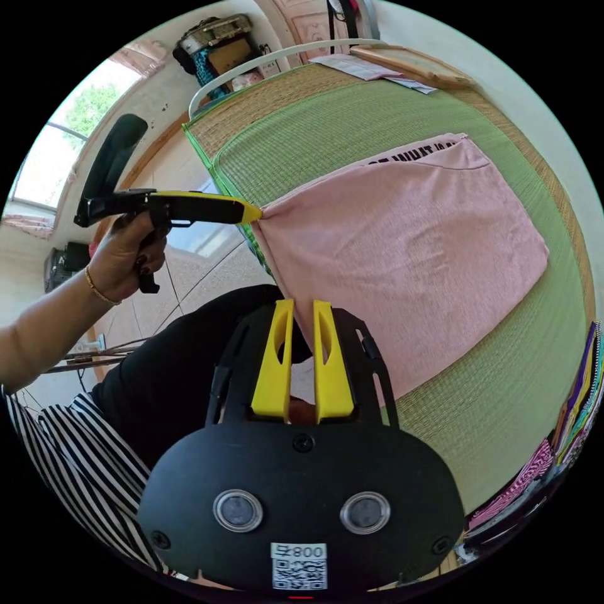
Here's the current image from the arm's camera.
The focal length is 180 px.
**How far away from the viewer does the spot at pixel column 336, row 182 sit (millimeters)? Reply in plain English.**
I'd say 275 millimetres.

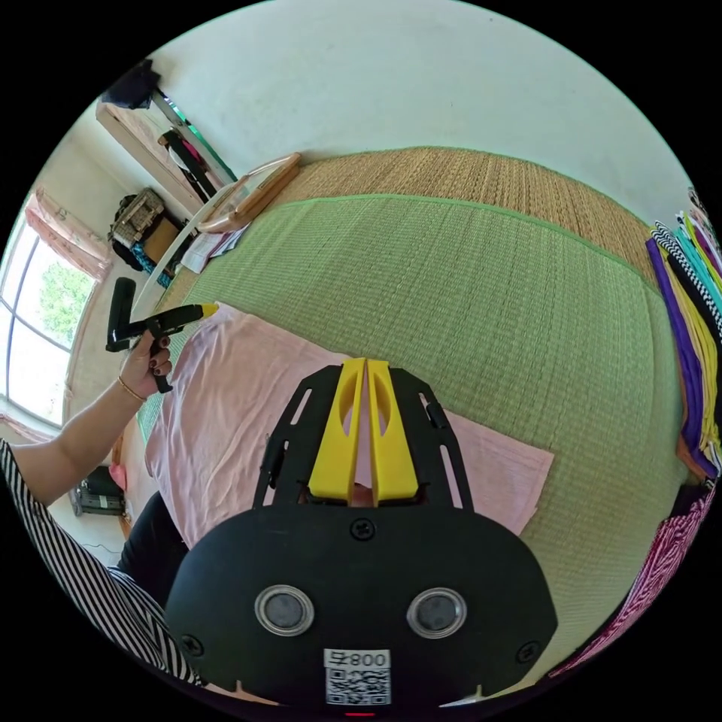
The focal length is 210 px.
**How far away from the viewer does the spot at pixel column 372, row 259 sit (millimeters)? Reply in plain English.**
I'd say 331 millimetres.

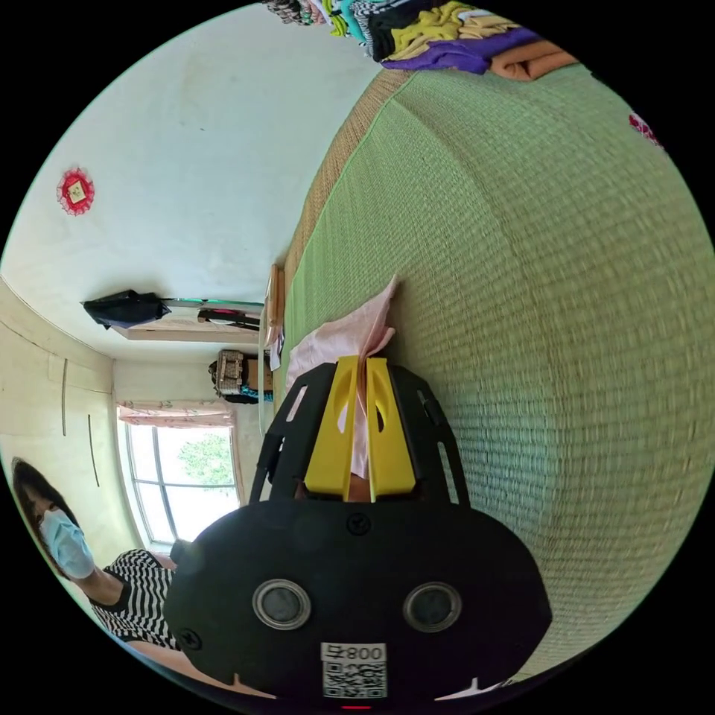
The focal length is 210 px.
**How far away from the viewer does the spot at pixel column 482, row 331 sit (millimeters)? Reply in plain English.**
I'd say 141 millimetres.

